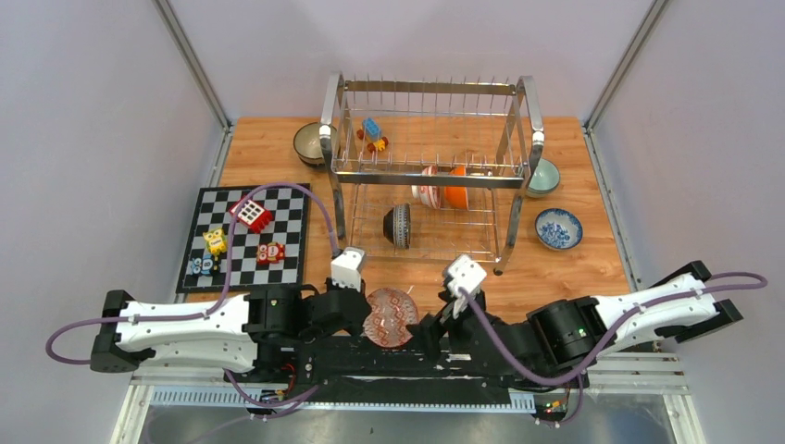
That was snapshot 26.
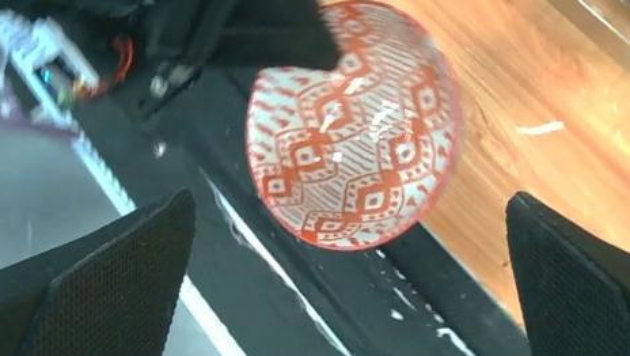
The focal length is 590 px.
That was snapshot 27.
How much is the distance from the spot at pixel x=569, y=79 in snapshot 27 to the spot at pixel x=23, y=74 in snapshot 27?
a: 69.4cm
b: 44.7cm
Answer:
b: 44.7cm
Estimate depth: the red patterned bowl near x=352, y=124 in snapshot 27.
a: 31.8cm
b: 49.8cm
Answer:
a: 31.8cm
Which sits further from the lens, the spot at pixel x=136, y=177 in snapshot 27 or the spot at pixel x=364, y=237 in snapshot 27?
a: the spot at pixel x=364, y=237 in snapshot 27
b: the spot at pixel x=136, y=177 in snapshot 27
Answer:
b: the spot at pixel x=136, y=177 in snapshot 27
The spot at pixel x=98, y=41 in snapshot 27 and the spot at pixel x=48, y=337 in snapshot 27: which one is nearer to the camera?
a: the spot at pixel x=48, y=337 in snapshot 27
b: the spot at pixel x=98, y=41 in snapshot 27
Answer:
a: the spot at pixel x=48, y=337 in snapshot 27
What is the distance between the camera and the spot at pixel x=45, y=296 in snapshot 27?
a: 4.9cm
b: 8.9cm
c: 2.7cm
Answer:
b: 8.9cm
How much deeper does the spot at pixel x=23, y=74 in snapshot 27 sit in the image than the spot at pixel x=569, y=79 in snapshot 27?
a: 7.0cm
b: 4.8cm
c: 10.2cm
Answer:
c: 10.2cm
